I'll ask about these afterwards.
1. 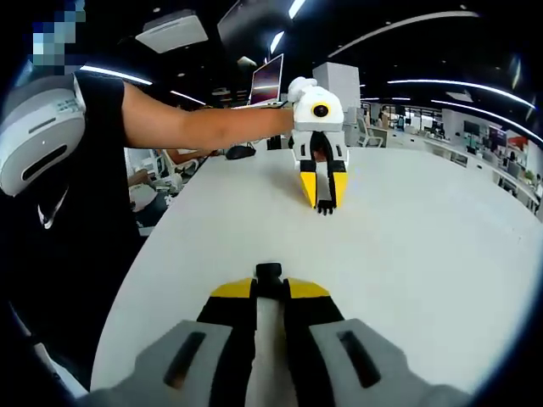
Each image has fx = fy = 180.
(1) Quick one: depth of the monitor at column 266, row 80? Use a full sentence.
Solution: Seen from the camera, the monitor at column 266, row 80 lies at a depth of 73.4 cm.
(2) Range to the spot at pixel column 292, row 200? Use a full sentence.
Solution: The distance between the lens and the spot at pixel column 292, row 200 is 25.9 cm.
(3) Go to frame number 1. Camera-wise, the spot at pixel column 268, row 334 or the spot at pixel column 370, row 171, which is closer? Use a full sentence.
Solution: Of the spot at pixel column 370, row 171 and the spot at pixel column 268, row 334, the one nearer the lens is the spot at pixel column 268, row 334.
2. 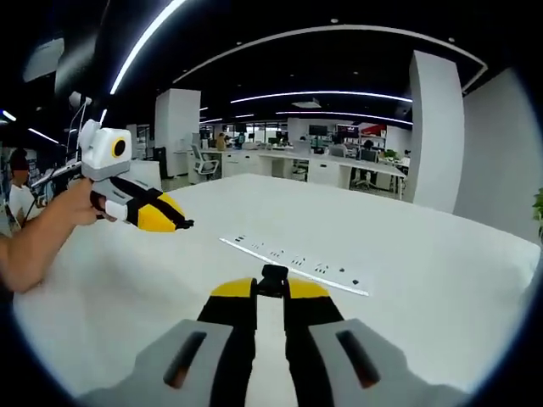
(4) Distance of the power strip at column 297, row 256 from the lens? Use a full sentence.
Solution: The power strip at column 297, row 256 is at a depth of 30.5 cm.
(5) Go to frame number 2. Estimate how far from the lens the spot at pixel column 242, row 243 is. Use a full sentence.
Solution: The spot at pixel column 242, row 243 appears at a camera distance of 34.2 cm.
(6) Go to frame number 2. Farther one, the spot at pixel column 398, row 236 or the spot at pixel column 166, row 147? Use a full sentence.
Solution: Of the two, the spot at pixel column 398, row 236 and the spot at pixel column 166, row 147, the farther is the spot at pixel column 166, row 147.
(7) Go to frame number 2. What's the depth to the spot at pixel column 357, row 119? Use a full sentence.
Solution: The distance between the lens and the spot at pixel column 357, row 119 is 470.4 cm.
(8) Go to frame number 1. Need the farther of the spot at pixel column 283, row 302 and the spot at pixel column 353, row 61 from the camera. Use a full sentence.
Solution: Ranking the spot at pixel column 283, row 302 and the spot at pixel column 353, row 61 by depth, the farther comes out as the spot at pixel column 353, row 61.
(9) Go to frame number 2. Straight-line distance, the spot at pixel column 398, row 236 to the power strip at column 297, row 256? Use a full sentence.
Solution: The distance of the spot at pixel column 398, row 236 from the power strip at column 297, row 256 is about 27.7 cm.
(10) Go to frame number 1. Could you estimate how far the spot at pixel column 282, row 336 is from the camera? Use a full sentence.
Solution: The distance from the camera to the spot at pixel column 282, row 336 is 8.8 cm.
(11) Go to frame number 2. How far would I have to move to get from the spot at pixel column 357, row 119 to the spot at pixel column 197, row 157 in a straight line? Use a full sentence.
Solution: The real-world distance between the spot at pixel column 357, row 119 and the spot at pixel column 197, row 157 is approximately 472.4 cm.
